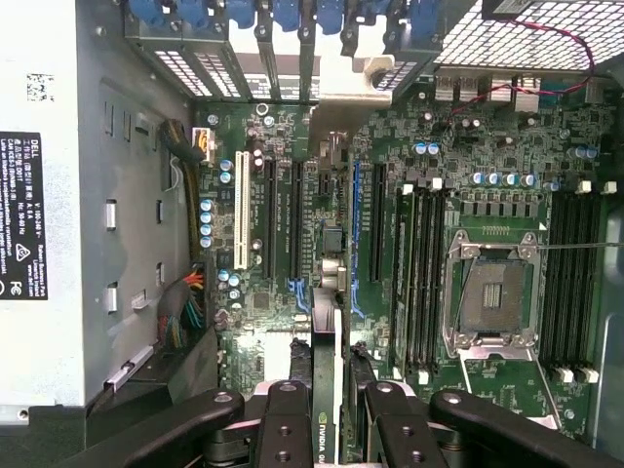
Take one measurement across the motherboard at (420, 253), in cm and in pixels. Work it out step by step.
Real span ≈ 31.5 cm
Edge pixels: (201, 240), (600, 265)
Span in the image = √((600 - 201)² + (265 - 240)²) = 400 px
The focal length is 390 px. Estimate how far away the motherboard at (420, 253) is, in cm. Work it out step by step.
Distance = focal length · real span / span in the image = 390 · 31.5 / 400 = 30.7 cm
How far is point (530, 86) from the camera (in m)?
0.263
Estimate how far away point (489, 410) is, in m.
0.092
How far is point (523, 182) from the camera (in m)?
0.294
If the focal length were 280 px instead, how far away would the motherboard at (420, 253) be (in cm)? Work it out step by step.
Distance = focal length · real span / span in the image = 280 · 31.5 / 400 = 22.1 cm
